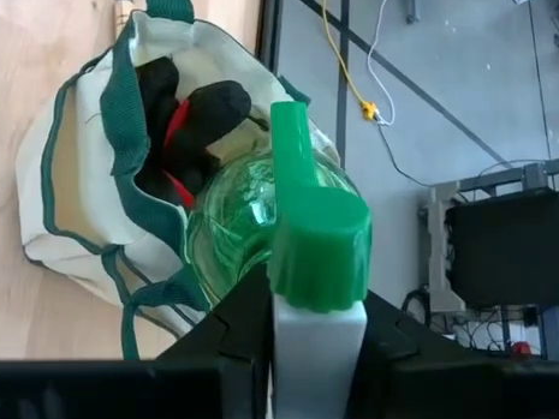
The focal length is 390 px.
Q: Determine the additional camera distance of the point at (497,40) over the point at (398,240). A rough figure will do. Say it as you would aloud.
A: six feet
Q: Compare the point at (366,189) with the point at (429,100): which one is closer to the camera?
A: the point at (366,189)
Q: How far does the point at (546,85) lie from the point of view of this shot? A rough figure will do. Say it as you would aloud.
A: sixteen feet
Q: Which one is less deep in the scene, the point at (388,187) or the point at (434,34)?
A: the point at (388,187)
